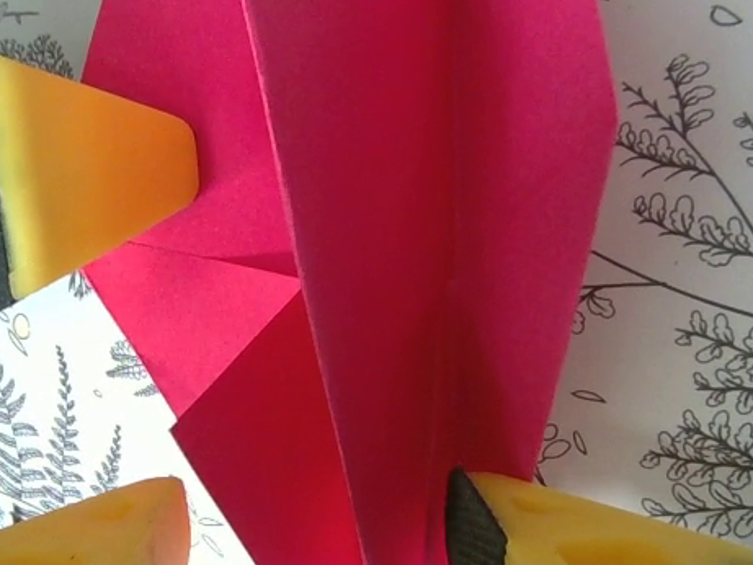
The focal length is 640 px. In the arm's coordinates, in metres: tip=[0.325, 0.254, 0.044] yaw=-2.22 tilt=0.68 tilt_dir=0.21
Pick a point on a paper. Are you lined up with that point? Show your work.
Paper: at (423, 196)
Where the gripper would land if it went straight down: (356, 480)
Offset right in the picture ≈ 0.013 m
Offset up in the picture ≈ 0.045 m
Picture right, in the arm's axes = (cos(yaw), sin(yaw)) = (cos(-2.22), sin(-2.22)) = (-0.605, -0.797)
Picture up, in the arm's axes = (-sin(yaw), cos(yaw)) = (0.797, -0.605)
Move = offset right * picture right + offset up * picture up = 0.013 * (-0.605, -0.797) + 0.045 * (0.797, -0.605) = (0.028, -0.038) m
Goal = tip + move = (0.325, 0.254) + (0.028, -0.038) = (0.353, 0.216) m
Length of the move = sqrt(0.028^2 + (-0.038)^2) = 0.047 m
Lined up (within 0.02 m)? 0.047 >= 0.02, so no
